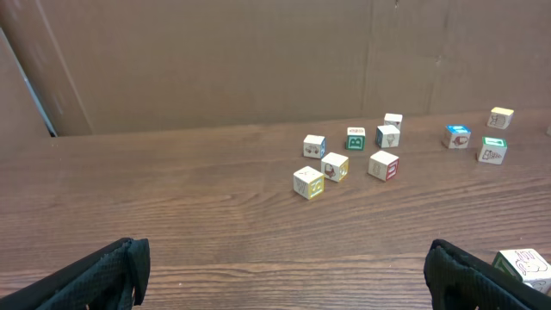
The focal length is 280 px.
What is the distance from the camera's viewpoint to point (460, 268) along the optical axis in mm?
76

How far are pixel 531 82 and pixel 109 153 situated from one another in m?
0.881

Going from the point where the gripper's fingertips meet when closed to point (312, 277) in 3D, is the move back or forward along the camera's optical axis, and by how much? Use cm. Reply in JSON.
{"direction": "forward", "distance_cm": 18.3}

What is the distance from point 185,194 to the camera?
0.415 meters

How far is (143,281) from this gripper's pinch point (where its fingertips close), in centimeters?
4.7

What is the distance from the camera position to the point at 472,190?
0.379 m

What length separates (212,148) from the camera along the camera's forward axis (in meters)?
0.541

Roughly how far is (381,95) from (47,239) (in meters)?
0.621

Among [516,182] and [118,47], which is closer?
[516,182]

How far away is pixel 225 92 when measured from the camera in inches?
24.39

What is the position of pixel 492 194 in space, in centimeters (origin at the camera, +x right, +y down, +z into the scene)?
(28.8, 5.1, 37.1)

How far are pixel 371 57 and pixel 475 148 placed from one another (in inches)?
10.07

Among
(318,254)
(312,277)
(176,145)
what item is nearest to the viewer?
(312,277)

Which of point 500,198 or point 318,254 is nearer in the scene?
point 318,254

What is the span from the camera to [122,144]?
1.918 ft

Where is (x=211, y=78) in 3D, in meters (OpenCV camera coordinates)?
(-0.143, -0.167, 0.606)

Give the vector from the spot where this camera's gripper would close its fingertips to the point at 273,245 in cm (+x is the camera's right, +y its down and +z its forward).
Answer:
(-0.3, 6.8, 22.2)

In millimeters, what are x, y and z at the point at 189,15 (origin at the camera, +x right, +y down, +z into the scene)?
(-171, -276, 545)

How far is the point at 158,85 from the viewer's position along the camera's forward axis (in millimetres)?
621

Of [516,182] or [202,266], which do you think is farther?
[516,182]

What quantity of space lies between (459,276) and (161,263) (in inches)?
11.88

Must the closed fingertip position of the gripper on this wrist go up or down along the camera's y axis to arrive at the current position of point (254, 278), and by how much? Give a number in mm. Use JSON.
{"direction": "down", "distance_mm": 90}

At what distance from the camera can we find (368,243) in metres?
0.313

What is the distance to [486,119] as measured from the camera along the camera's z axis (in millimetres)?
575

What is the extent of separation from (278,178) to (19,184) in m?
0.441

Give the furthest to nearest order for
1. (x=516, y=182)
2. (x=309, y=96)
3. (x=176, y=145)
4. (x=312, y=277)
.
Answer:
(x=309, y=96) > (x=176, y=145) > (x=516, y=182) > (x=312, y=277)

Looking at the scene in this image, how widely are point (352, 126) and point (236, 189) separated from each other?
0.982 ft
